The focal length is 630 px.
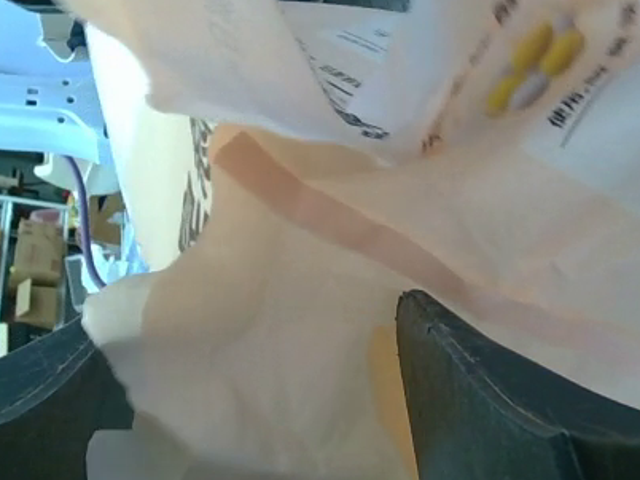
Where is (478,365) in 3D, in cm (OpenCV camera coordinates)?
(2.4, 1.9, 9.6)

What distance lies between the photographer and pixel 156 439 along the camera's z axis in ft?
0.38

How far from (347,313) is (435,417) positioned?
0.122ft

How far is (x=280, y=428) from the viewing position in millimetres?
130

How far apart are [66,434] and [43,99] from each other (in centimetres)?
44.8

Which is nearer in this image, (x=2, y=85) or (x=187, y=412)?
(x=187, y=412)

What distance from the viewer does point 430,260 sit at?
5.82 inches

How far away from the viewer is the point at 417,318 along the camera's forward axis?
126 mm

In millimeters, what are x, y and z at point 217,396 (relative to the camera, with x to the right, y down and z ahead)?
(-21, 31, 124)

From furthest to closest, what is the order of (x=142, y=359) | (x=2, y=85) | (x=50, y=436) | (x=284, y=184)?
(x=2, y=85) → (x=284, y=184) → (x=142, y=359) → (x=50, y=436)

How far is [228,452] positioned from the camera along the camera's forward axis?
0.12 m

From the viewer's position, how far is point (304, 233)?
140mm

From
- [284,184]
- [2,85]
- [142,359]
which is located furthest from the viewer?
[2,85]

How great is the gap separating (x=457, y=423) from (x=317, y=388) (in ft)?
0.14

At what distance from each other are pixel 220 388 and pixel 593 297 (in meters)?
0.10

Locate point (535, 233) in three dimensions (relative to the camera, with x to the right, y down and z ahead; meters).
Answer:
(0.055, -0.002, 0.162)

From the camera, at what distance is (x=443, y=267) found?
14.9 cm

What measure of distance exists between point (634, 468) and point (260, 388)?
0.09 m

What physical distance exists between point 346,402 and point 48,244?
4.15 m

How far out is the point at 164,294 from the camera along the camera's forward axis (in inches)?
4.68

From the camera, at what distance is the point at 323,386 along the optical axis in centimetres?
13.7

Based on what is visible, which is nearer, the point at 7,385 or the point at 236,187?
the point at 7,385
